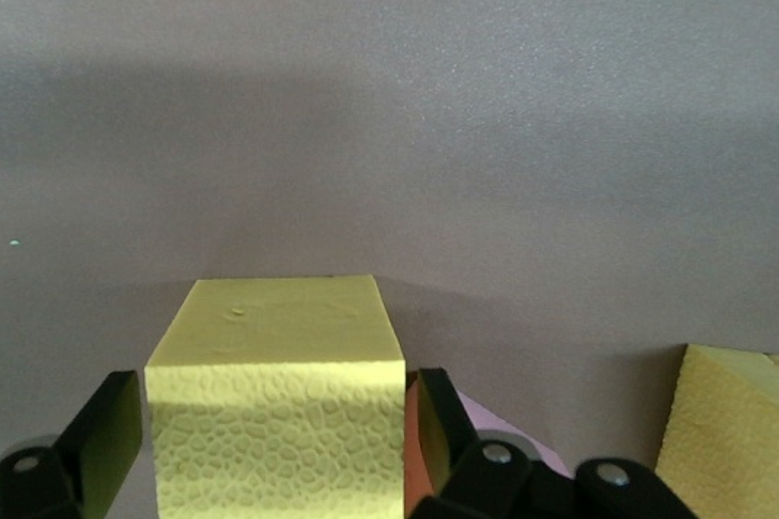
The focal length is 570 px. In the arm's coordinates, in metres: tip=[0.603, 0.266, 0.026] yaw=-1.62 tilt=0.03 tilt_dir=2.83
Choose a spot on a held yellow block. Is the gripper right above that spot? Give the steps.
Held yellow block: at (276, 392)
Going straight down, the gripper lands at: (278, 387)
Error right in the picture ≈ 0.002 m
Error up in the picture ≈ 0.016 m
Picture right, in the arm's axes = (cos(yaw), sin(yaw)) = (cos(-1.62), sin(-1.62)) = (-0.049, -0.999)
Picture up, in the arm's axes = (-sin(yaw), cos(yaw)) = (0.999, -0.049)
Move = error right × picture right + error up × picture up = 0.002 × (-0.049, -0.999) + 0.016 × (0.999, -0.049) = (0.016, -0.003) m
Target = tip + move = (0.603, 0.266) + (0.016, -0.003) = (0.619, 0.263) m
Length of the move = √(0.016² + (-0.003)²) = 0.016 m
Lined up (within 0.02 m)? 0.016 < 0.02, so yes
